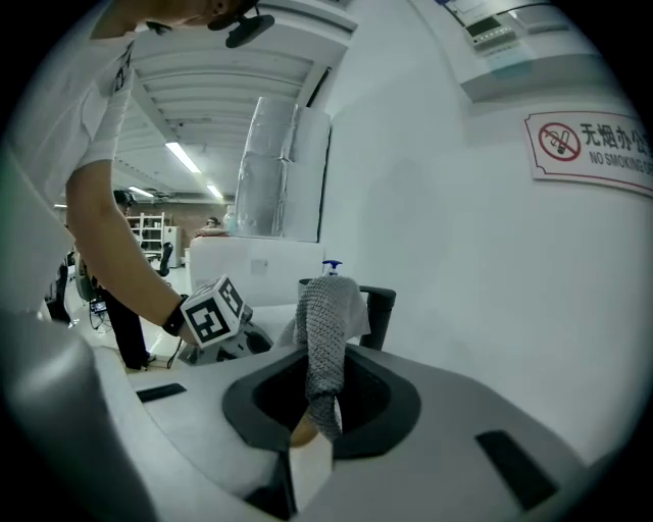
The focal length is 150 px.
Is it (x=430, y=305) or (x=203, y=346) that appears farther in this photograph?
(x=430, y=305)

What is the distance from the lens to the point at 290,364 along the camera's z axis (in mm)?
70

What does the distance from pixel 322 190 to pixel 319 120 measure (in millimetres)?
372

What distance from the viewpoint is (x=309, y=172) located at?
2.067 feet

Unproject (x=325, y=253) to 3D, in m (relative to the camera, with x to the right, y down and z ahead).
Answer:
(-0.006, -0.042, 0.626)

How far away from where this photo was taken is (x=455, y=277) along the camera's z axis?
0.204 meters

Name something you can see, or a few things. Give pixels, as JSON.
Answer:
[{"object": "grey knitted cloth", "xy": [330, 320]}]

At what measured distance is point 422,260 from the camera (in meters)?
0.260

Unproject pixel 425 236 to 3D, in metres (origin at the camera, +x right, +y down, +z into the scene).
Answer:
(0.185, -0.052, 0.257)

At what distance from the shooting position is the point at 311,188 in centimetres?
64.8

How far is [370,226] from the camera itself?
39.8 centimetres

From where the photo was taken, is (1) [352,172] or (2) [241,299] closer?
(2) [241,299]

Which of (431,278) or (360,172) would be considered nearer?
(431,278)

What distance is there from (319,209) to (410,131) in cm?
47.7

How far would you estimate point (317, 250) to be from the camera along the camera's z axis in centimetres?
62.9

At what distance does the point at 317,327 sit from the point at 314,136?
827 mm

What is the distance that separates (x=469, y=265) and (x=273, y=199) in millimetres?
657

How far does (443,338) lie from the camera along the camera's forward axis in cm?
20.9
